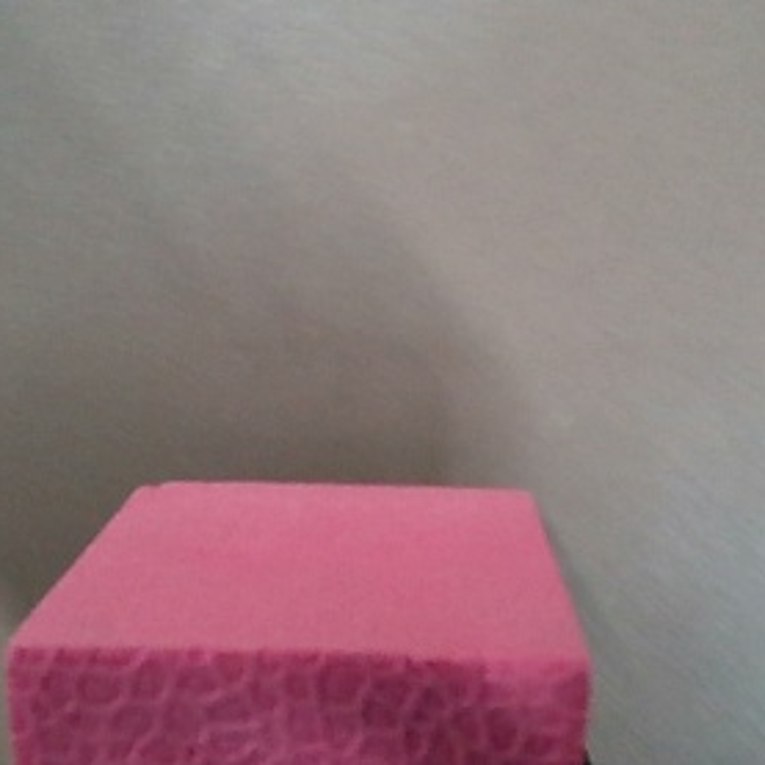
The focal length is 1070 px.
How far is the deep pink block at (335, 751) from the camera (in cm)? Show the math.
Physical span ≈ 5.7 cm
Edge pixels: (15, 751), (581, 751)
Span in the image = 581 - 15 = 566 px
Depth = focal length * physical span / span in the image = 1070 * 5.7 / 566 = 10.8 cm
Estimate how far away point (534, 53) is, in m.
0.175
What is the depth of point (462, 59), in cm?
17.5
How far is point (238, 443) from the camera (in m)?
0.186
